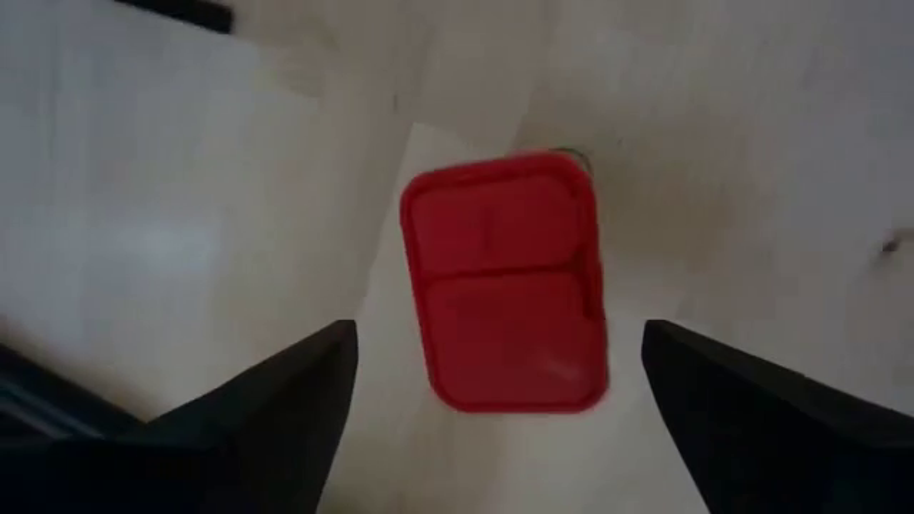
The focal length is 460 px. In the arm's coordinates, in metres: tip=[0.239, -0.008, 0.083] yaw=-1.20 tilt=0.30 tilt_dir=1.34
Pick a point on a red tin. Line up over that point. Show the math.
Red tin: pixel (507, 283)
Going straight down, the gripper lands at: (508, 329)
Offset right in the image: about -0.001 m
Offset up in the image: about 0.012 m
Image right, in the arm's axes = (cos(yaw), sin(yaw)) = (cos(-1.20), sin(-1.20)) = (0.362, -0.932)
Image up, in the arm's axes = (-sin(yaw), cos(yaw)) = (0.932, 0.362)
Move = offset right * image right + offset up * image up = -0.001 * (0.362, -0.932) + 0.012 * (0.932, 0.362) = (0.011, 0.005) m
Target = tip + move = (0.239, -0.008) + (0.011, 0.005) = (0.250, -0.003) m
Length of the move = sqrt(0.011^2 + 0.005^2) = 0.012 m
Lined up to begin with (within 0.02 m)? 0.012 < 0.02, so yes
